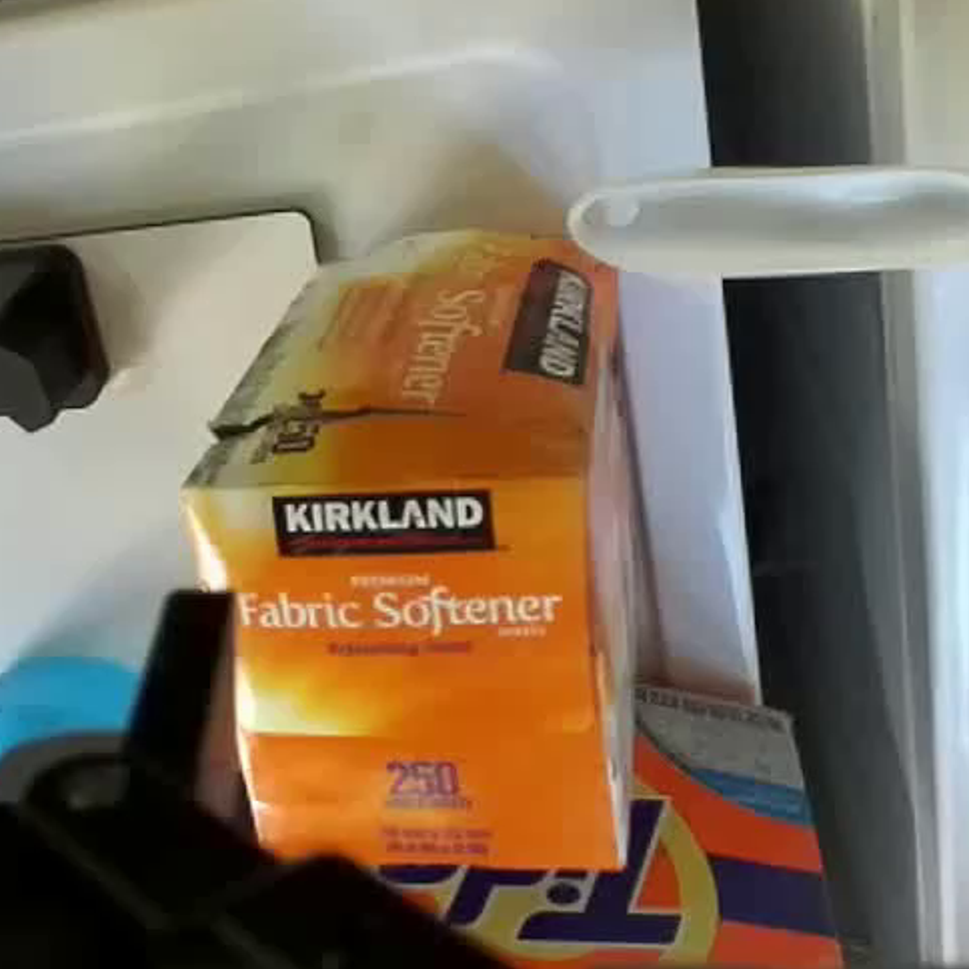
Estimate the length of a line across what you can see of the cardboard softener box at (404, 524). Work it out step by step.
True span ≈ 20.0 cm
Edges: (400, 244), (411, 867)
Span in the image = √((411 - 400)² + (867 - 244)²) = 623 px
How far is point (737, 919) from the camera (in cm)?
50.5
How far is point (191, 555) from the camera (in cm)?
59.5
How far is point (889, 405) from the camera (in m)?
0.553
